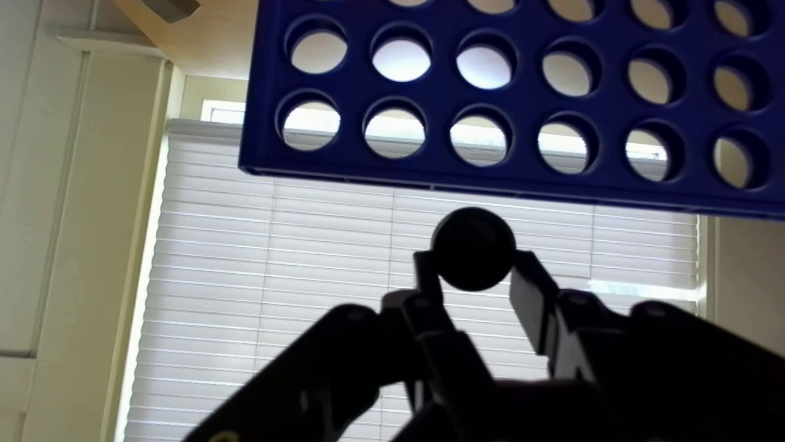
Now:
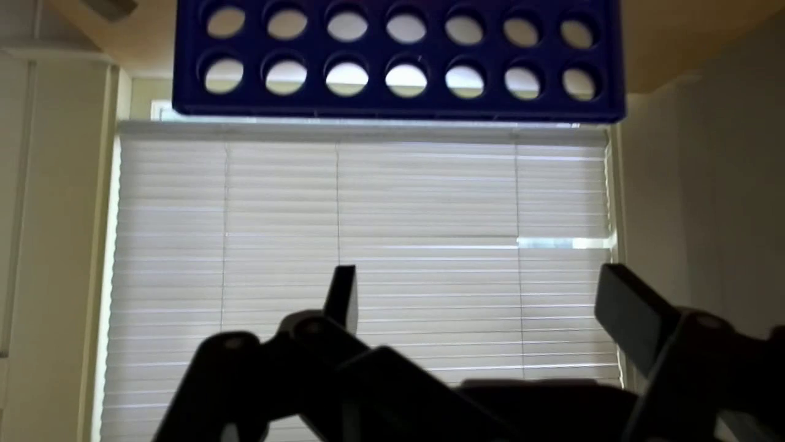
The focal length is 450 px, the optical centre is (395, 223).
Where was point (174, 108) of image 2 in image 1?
[242, 167]
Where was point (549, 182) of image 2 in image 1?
[630, 220]
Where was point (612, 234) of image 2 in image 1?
[700, 287]
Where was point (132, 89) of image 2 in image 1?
[185, 87]
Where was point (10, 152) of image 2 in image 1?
[57, 144]
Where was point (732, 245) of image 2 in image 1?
out of view
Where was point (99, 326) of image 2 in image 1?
[130, 336]
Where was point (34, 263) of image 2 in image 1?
[71, 263]
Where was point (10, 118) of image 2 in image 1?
[59, 107]
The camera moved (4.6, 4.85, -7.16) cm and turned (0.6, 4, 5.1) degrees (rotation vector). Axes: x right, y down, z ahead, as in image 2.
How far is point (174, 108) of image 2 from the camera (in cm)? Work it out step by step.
Same point in image 1: (242, 167)
Lens distortion: small
Corrected for the turn = (242, 167) rotated by (-0.6, -4, -5.1) degrees = (202, 186)
Disparity in y = 186 - 108 = 78 px
Pixels from centre = 186 - 223 = -37 px
Depth = (focal length * move down - pixels from centre * move ahead) / disparity = (450 * 4.85 - (-37) * (-7.16)) / 78 = (2182.5 - 264.92) / 78 = 1917.58 / 78 = 24.6 cm
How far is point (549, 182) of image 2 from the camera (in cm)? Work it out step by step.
Same point in image 1: (630, 220)
Lens distortion: small
Corrected for the turn = (630, 220) rotated by (-0.6, -4, -5.1) degrees = (590, 206)
Disparity in x = 590 - 549 = 41 px
Pixels from centre = 590 - 395 = 195 px
Depth = (focal length * move right - pixels from centre * move ahead) / disparity = (450 * 4.6 - 195 * (-7.16)) / 41 = (2070 - (-1396.2)) / 41 = 3466.2 / 41 = 84.5 cm
